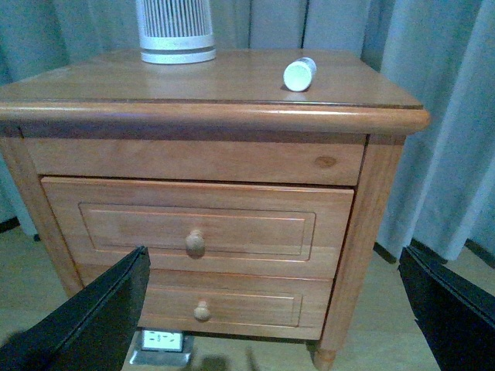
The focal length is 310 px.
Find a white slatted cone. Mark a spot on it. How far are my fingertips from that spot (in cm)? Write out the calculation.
Where the fingertips would meet: pixel (271, 258), depth: about 10.0 cm
White slatted cone: pixel (174, 30), depth: about 47.6 cm
Forward = object depth - fingertip depth = 47.6 - 10.0 = 37.6 cm
Right of the fingertips: about -12.2 cm
Down from the fingertips: about -27.0 cm
Distance = sqrt(forward^2 + right^2 + down^2) = sqrt(37.6^2 + (-12.2)^2 + (-27.0)^2) = 47.9 cm
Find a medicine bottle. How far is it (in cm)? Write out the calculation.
Pixel: (298, 74)
Edges: (285, 68), (312, 78)
Span in pixels = sqrt((312 - 285)^2 + (78 - 68)^2) = 29 px
Physical span: about 3.0 cm
Distance = focal length * physical span / span in pixels = 310 * 3.0 / 29 = 32.1 cm
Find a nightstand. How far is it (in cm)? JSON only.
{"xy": [231, 117], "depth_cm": 30.2}
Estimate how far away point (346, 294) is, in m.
0.449
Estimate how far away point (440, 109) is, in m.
0.611
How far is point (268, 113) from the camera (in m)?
0.299
